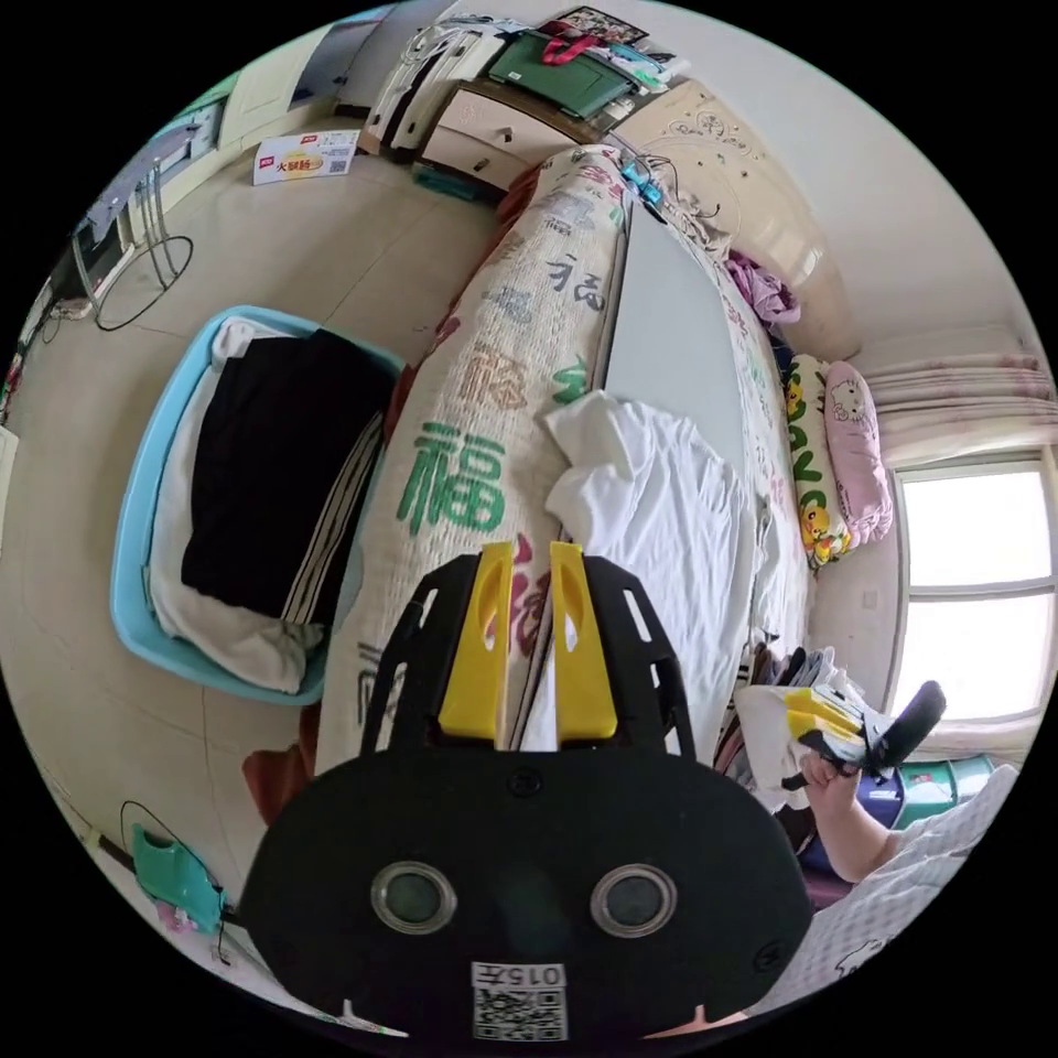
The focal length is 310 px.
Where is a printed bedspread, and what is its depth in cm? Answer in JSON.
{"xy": [468, 464], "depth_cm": 29.7}
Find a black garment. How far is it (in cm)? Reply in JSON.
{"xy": [292, 431], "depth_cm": 33.3}
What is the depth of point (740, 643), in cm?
55.2
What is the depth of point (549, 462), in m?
0.348
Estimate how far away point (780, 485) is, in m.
0.904
